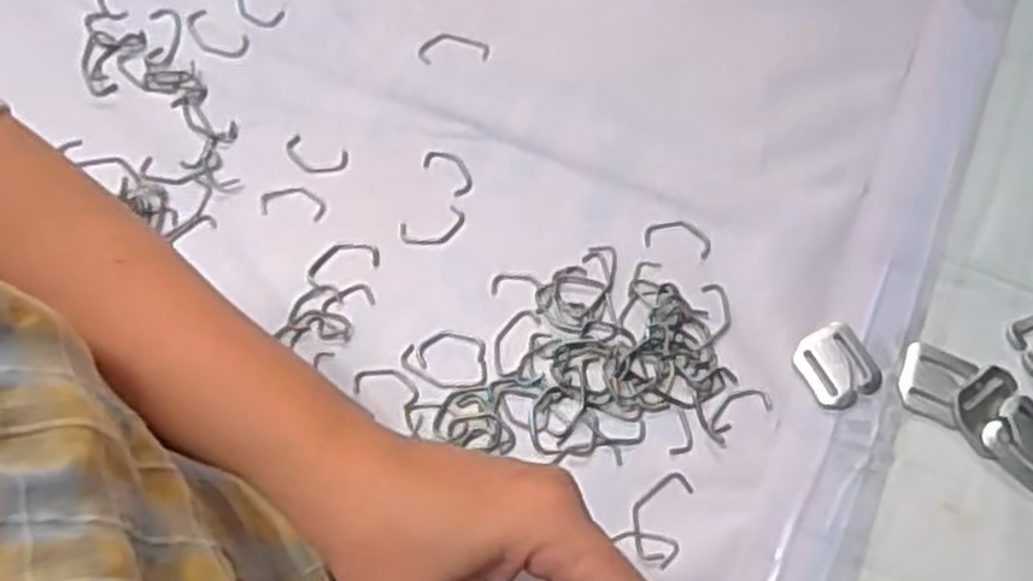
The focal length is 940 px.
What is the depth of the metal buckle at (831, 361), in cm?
47.1
